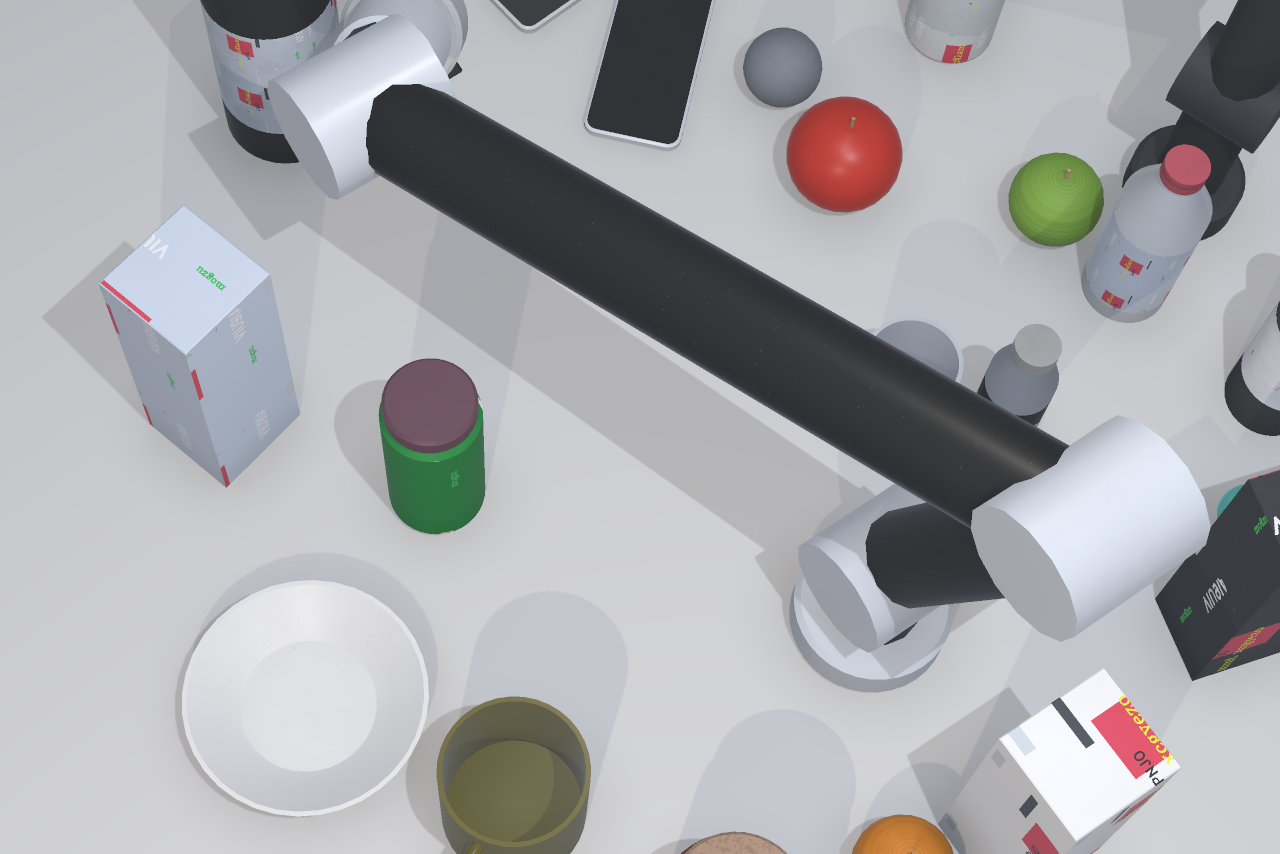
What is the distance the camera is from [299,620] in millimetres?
1428

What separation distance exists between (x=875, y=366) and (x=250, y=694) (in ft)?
1.66

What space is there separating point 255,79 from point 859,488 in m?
0.49

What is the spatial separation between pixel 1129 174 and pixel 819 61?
23.5 cm

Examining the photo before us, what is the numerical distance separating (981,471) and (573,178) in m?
0.29

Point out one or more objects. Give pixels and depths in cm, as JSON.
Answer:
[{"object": "box", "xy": [203, 344], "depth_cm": 130.0}, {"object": "ball", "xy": [782, 67], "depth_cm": 156.9}]

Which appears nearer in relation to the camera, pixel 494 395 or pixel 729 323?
pixel 729 323

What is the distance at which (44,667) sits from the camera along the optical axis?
4.649ft

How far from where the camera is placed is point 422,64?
1.29 meters

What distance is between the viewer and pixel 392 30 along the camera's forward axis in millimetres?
1295

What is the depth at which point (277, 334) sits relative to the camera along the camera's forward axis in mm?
1379

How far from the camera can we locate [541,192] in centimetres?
122.3

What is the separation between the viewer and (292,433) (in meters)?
1.49

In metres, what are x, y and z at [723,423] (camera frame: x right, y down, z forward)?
(0.057, -0.002, 1.511)

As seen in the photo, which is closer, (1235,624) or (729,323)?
(729,323)

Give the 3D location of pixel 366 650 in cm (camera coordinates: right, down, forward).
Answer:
(-17.5, 14.3, 142.5)

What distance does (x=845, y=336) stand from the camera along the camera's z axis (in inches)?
45.14

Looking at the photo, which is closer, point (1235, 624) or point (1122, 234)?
point (1235, 624)
